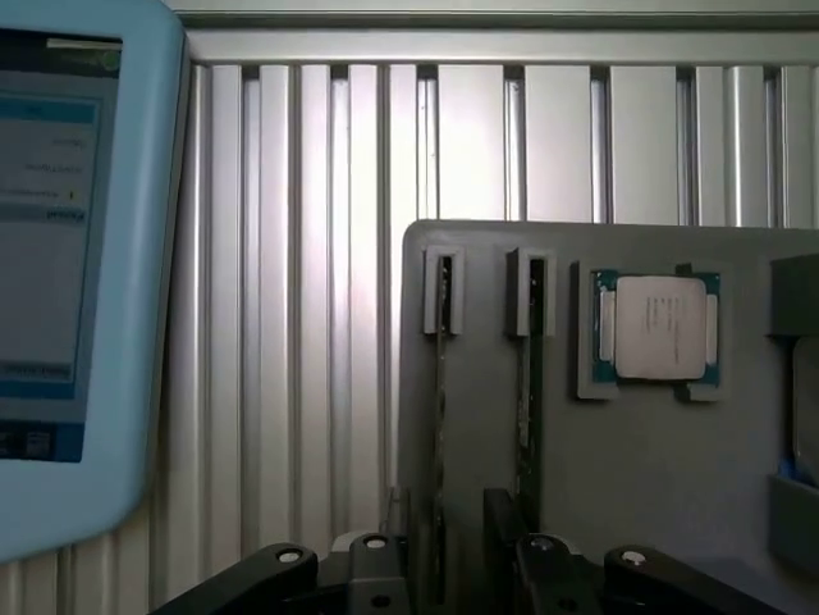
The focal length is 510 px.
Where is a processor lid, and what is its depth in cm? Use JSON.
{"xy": [657, 328], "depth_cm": 20.5}
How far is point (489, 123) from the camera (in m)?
0.229
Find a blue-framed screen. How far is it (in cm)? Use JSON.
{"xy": [51, 229], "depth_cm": 19.4}
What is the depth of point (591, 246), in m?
0.220
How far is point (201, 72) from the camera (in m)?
0.228
